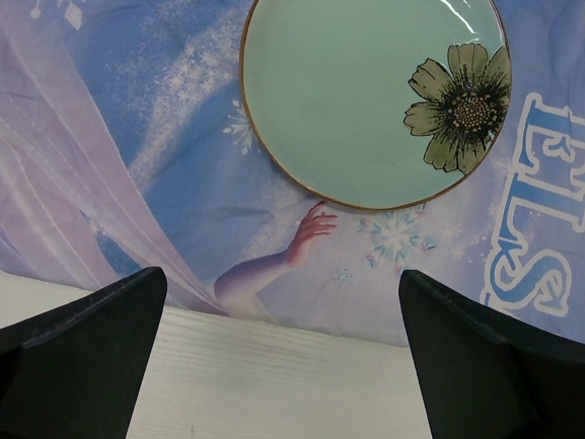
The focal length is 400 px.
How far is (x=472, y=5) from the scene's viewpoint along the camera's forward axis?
0.963ft

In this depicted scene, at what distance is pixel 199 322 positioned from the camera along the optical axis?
0.946 ft

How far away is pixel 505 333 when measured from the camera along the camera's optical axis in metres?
0.083

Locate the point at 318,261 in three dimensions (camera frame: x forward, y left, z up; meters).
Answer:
(0.293, -0.020, -0.031)

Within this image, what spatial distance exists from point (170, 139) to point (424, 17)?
8.23 inches

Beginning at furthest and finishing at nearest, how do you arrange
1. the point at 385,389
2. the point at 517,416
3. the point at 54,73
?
the point at 385,389 > the point at 54,73 > the point at 517,416

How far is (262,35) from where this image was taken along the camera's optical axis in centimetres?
28.9

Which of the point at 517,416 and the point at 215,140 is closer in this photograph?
the point at 517,416

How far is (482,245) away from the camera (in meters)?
0.306

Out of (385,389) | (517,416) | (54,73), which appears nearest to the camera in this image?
(517,416)

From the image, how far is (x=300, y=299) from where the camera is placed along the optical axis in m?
0.291

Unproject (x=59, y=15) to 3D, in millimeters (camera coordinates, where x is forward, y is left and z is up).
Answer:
(276, 161, 140)

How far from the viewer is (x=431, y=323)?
0.373ft

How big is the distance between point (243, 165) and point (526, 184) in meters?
0.221

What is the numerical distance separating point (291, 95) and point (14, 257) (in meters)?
0.223

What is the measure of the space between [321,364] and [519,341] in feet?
0.777

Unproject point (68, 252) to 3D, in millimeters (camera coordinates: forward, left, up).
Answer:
(274, 155, -23)

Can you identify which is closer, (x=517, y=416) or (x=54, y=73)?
(x=517, y=416)

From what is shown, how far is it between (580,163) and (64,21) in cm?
40.2

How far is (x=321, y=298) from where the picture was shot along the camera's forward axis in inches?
11.53

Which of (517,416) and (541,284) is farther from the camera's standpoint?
(541,284)

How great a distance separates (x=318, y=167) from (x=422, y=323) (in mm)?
182

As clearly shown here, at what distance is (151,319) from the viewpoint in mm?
136
